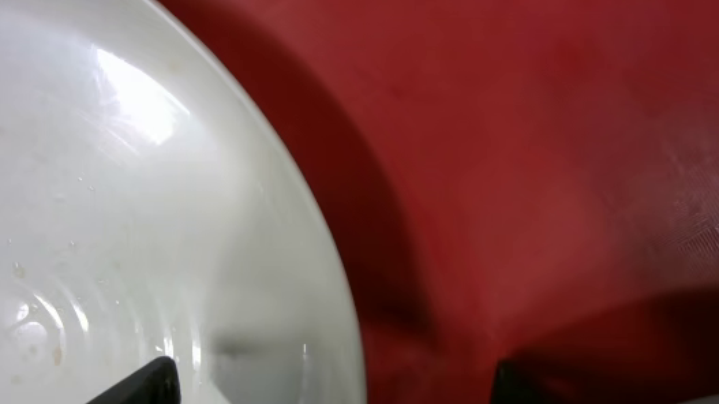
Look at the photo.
Next target the plate @ (x=118, y=244): what gripper-frame move gets the fingertips there? In m, please. Roughly is fine. Tell me briefly.
0.05 metres to the left, 0.02 metres up and 0.02 metres forward, relative to the hand.
